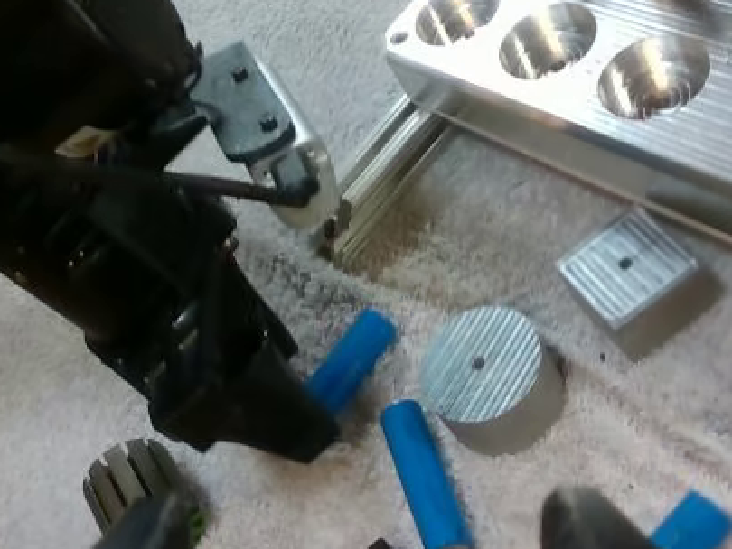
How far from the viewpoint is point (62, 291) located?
36.4 cm

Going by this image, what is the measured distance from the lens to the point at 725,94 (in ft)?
1.31

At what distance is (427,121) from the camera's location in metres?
0.51

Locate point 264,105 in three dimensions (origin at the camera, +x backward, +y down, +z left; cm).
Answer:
(-34.1, -5.3, 3.2)

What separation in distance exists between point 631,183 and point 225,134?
0.17 meters

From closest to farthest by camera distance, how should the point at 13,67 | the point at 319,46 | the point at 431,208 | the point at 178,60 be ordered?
the point at 13,67 → the point at 178,60 → the point at 431,208 → the point at 319,46

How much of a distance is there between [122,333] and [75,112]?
3.54 inches

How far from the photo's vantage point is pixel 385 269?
50.1cm

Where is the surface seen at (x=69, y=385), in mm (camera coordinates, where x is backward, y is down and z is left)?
(-551, 56, 150)

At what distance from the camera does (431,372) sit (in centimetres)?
42.7

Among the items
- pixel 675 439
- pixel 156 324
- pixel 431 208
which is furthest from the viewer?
pixel 431 208

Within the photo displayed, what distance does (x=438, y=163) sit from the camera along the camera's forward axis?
522 millimetres

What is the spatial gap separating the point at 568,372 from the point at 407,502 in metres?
0.08

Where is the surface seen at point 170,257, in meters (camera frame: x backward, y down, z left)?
(-0.367, -0.006, 0.066)

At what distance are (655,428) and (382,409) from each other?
0.11m

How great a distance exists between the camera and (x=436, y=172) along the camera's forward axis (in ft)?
1.71

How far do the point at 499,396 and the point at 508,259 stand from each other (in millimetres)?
85

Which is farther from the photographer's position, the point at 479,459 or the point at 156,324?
the point at 479,459

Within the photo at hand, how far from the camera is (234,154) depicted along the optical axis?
13.10 inches

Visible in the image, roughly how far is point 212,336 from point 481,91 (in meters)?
0.17

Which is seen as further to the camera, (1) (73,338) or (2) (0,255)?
(1) (73,338)

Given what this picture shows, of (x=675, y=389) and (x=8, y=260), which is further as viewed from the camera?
(x=675, y=389)

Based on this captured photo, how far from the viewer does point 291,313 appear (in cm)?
51.2
